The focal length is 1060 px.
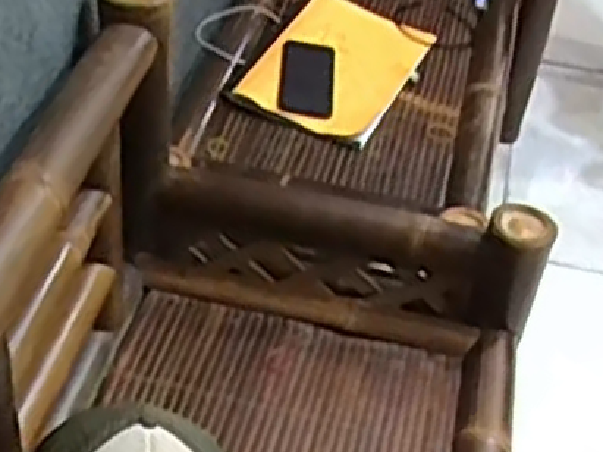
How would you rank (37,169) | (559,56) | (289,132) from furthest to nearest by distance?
(559,56) > (289,132) > (37,169)

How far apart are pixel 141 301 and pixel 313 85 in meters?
0.427

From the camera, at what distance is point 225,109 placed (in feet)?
4.747

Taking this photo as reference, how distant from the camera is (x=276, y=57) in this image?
153.6 cm

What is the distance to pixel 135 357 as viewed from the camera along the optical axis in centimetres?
116.3

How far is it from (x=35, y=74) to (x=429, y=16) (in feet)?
2.810

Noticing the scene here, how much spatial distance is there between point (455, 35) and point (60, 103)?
0.855 metres

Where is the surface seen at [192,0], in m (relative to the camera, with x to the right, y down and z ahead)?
(-0.151, -0.312, 1.471)

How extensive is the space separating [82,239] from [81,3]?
238mm

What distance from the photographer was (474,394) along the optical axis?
114.8 cm

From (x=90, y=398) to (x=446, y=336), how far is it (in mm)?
404

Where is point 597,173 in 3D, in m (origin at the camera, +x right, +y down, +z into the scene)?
(0.577, -0.102, 2.098)

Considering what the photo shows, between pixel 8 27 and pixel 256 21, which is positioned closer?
pixel 8 27

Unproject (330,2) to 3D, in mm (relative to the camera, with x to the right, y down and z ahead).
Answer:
(44, -340, 1618)

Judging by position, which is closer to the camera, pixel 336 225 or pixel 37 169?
pixel 37 169

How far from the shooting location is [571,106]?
222.9cm

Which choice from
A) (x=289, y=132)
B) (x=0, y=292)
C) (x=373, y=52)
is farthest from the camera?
(x=373, y=52)

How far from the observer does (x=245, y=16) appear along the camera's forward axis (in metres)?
1.581

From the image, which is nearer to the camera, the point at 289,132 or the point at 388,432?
the point at 388,432

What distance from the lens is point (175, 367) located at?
3.785 ft

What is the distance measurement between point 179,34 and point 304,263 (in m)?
0.395

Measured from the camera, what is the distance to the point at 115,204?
107.5 cm

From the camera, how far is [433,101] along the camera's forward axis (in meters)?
1.532
